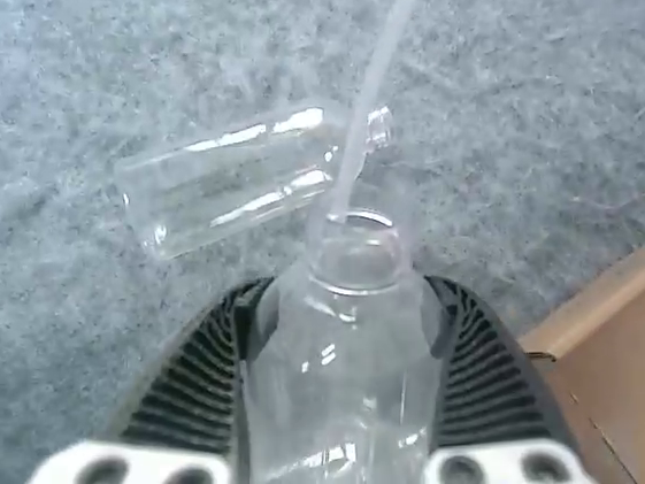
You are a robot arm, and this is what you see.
Operator: the spot where the bottle at [192, 193] is: what camera-relative move (left/right, up/down, forward/back) gets the cardboard box at [639, 345] there? I need it in millimetres.
Robot: left: 195 millimetres, then up: 66 millimetres, then back: 0 millimetres
Operator: Quick check: is the bottle less than 110 millimetres wide?
Robot: yes
